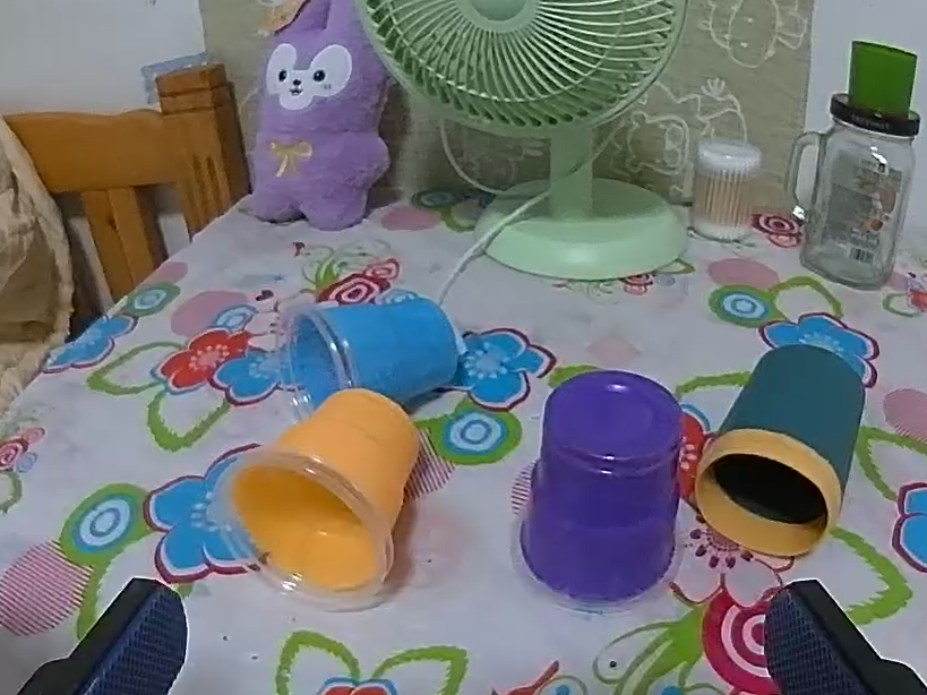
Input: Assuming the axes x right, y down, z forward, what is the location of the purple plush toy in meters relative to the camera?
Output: (-0.134, -0.204, 0.571)
